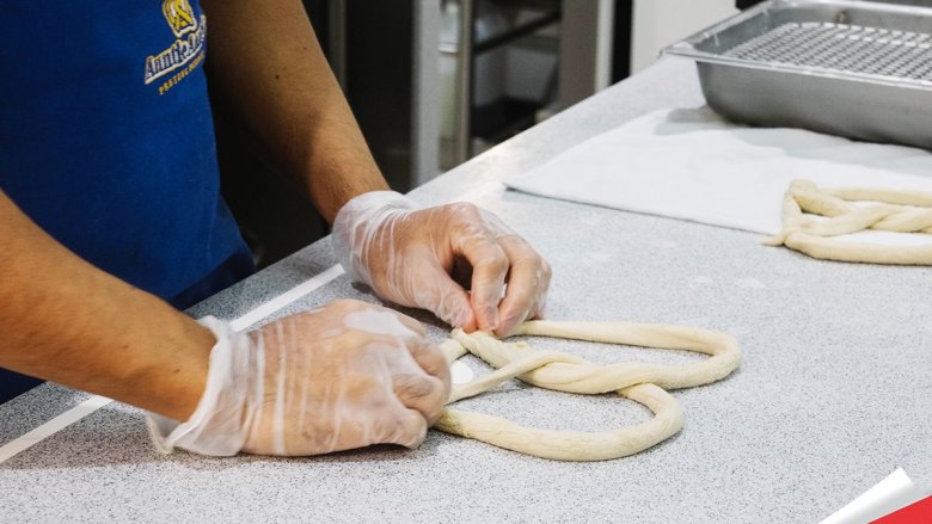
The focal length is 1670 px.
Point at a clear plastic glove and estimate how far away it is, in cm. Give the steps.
Location: (314, 384)
Edges: (149, 415), (446, 363)
Span in pixels = √((446 - 149)² + (415 - 363)²) = 302 px
Physical span ≈ 18.0 cm
Depth = focal length × physical span / span in pixels = 1670 × 18.0 / 302 = 99.5 cm
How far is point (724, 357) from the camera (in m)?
1.091
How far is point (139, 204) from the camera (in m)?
1.174
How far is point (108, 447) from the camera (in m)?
1.016
